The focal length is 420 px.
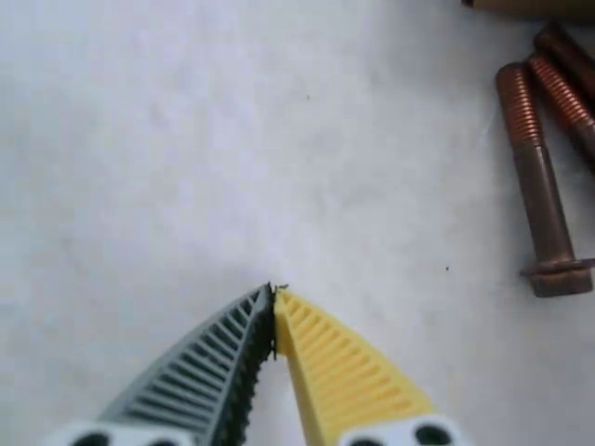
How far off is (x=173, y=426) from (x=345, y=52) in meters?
0.14

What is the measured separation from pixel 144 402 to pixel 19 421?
9.7 centimetres

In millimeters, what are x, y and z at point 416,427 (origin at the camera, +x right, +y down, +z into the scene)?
(22, 38, 78)

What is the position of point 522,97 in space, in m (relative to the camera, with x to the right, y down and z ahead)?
(0.077, -0.044, 0.145)

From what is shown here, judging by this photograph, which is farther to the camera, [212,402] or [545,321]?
[545,321]

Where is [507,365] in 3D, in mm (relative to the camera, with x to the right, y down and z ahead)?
(70, 47, 141)

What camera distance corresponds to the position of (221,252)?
15.3 cm

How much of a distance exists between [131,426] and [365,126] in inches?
4.70

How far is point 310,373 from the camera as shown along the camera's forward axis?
0.321ft

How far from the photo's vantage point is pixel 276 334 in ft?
0.40

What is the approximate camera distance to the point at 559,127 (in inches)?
5.79

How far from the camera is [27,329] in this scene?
0.15 m

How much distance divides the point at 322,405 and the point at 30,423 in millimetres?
120

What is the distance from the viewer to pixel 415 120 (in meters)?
0.15

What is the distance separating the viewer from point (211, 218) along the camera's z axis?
0.15 m

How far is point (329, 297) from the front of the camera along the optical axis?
14.8 cm

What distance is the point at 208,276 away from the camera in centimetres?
15.2

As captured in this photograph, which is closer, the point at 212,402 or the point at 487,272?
the point at 212,402

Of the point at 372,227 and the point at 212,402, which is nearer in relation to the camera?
the point at 212,402

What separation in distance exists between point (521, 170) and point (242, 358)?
0.368 feet

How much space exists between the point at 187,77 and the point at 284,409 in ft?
0.42
